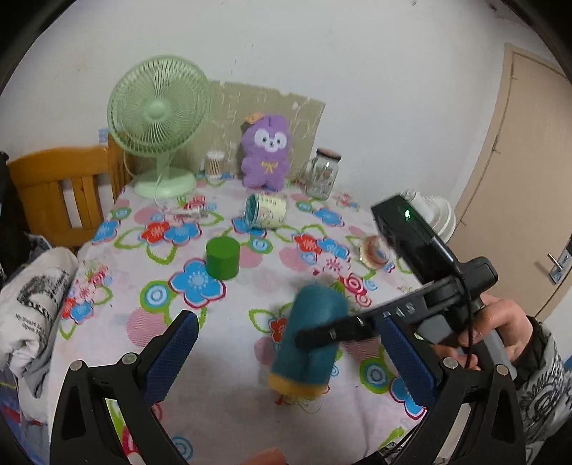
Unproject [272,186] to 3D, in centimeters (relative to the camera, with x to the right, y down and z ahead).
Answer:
(-4.2, -17.6, 59.5)

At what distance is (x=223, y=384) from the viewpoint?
19.7cm

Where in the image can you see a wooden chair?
(61, 190)

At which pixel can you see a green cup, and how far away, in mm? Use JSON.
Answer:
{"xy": [222, 258], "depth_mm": 287}

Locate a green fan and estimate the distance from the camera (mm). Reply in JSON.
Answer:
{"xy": [159, 118], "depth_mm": 301}

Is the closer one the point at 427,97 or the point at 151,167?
the point at 151,167

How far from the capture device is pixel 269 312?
29.1 cm

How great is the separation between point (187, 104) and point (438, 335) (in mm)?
502

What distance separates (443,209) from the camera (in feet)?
2.417

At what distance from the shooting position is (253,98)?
0.507 meters

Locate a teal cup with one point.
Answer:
(316, 307)

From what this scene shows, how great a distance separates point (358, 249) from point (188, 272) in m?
0.348

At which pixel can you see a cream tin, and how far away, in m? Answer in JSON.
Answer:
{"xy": [266, 211], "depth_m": 0.402}

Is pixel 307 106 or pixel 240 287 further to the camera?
pixel 307 106

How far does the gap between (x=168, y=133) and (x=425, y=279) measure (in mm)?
463

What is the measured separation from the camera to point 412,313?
0.408ft

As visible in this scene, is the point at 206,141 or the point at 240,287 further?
the point at 206,141

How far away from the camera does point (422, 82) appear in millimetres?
563

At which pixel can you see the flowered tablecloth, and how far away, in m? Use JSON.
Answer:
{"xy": [222, 361], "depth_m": 0.218}

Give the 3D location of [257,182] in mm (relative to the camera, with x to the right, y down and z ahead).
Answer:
(-84, -181, 575)

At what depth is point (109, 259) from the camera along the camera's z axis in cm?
27.4

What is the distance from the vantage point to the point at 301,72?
1.595 feet

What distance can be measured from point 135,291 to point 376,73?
880 mm
